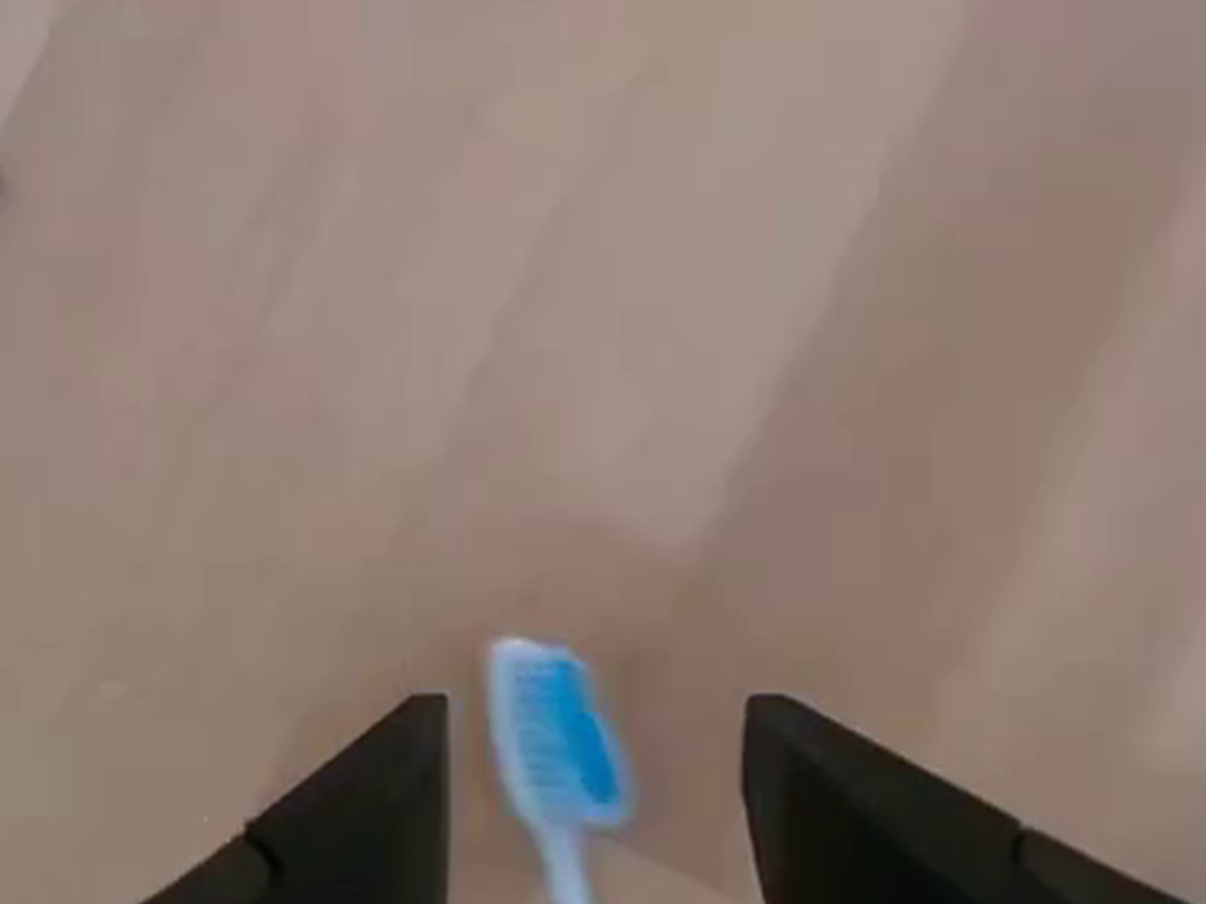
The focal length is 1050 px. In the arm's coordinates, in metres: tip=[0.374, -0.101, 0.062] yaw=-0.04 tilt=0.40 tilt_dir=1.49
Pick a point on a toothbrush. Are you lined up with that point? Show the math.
Toothbrush: at (549, 730)
Where the gripper would land: (564, 687)
Gap right in the picture ≈ -0.003 m
Gap up in the picture ≈ -0.007 m
Picture right, in the arm's axes = (cos(yaw), sin(yaw)) = (cos(-0.04), sin(-0.04)) = (0.999, -0.040)
Picture up, in the arm's axes = (-sin(yaw), cos(yaw)) = (0.040, 0.999)
Move = gap right * picture right + gap up * picture up = -0.003 * (0.999, -0.040) + (-0.007) * (0.040, 0.999) = (-0.003, -0.007) m
Target = tip + move = (0.374, -0.101) + (-0.003, -0.007) = (0.371, -0.108) m
Distance to move = sqrt((-0.003)^2 + (-0.007)^2) = 0.008 m
Lined up (within 0.02 m)? 0.008 < 0.02, so yes
